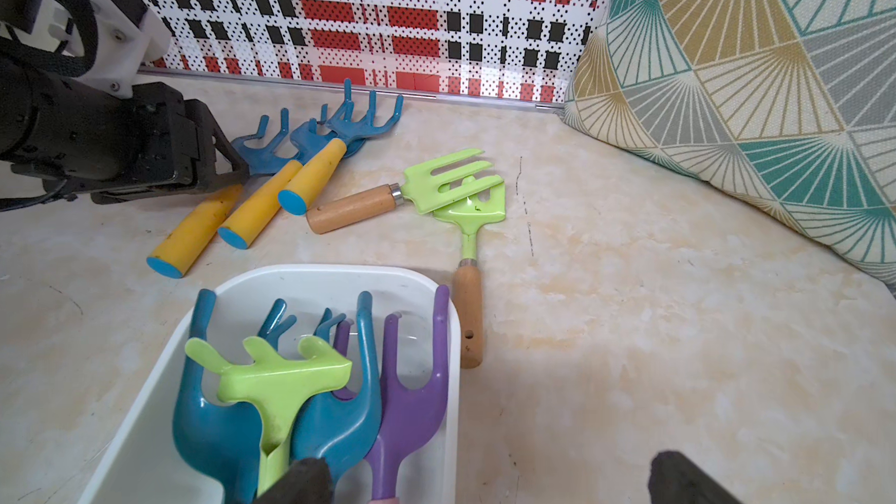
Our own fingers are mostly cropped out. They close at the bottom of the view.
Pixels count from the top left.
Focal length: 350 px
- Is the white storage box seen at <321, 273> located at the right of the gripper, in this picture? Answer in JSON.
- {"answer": false}
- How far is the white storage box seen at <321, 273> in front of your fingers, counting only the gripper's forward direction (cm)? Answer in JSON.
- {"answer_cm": 15}
